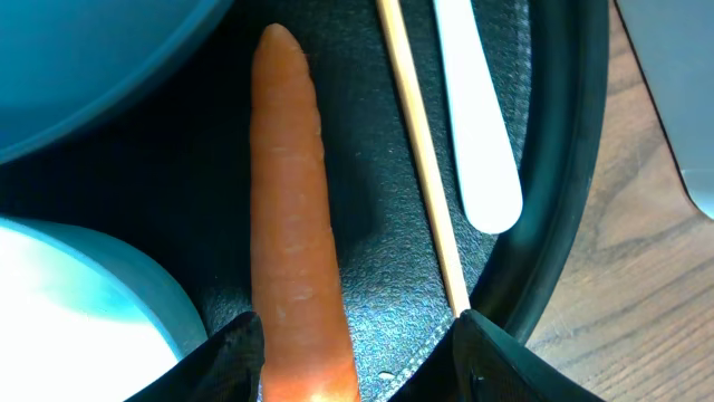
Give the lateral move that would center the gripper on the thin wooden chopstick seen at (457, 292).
From here, 3.7 cm right.
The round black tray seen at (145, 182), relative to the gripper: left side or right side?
It's left for the round black tray seen at (145, 182).
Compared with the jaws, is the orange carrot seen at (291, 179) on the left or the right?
Left, no doubt.
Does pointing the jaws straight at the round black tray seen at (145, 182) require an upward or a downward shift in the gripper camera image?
Head up to aim at the round black tray seen at (145, 182).
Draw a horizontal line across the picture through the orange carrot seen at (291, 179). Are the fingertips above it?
No.
